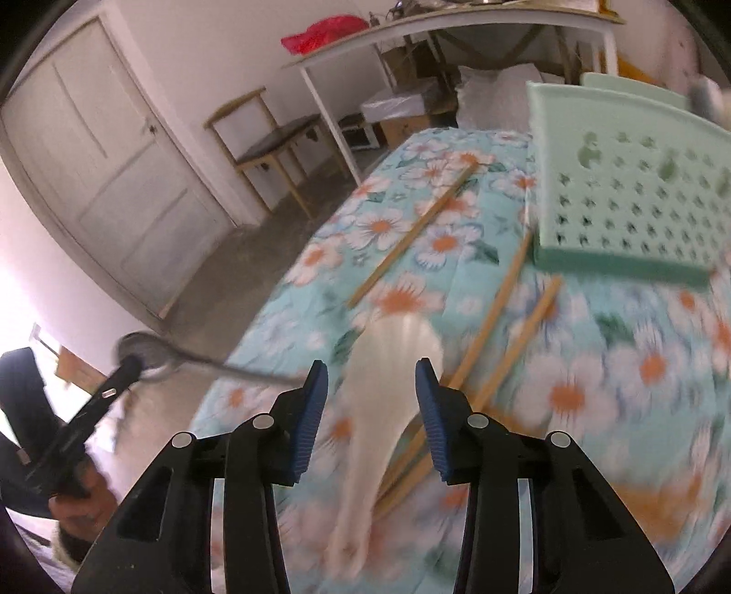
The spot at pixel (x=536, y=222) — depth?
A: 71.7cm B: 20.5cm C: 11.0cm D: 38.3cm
B
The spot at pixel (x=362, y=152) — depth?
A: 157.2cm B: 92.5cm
A
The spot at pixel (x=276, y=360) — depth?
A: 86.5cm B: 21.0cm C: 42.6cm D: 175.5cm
B
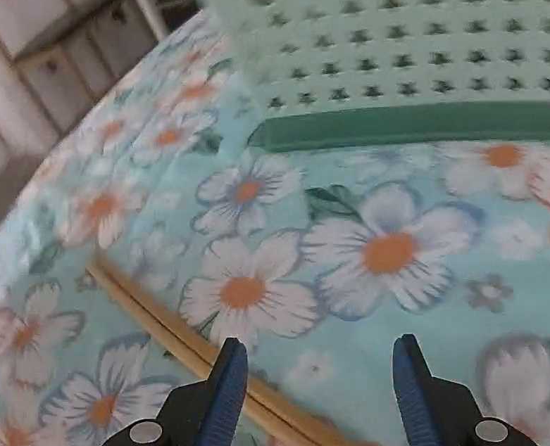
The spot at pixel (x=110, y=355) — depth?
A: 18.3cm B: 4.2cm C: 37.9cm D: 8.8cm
A
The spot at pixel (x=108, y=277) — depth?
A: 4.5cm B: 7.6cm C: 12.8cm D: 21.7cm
D
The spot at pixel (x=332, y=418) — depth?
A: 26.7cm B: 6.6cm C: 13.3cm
C
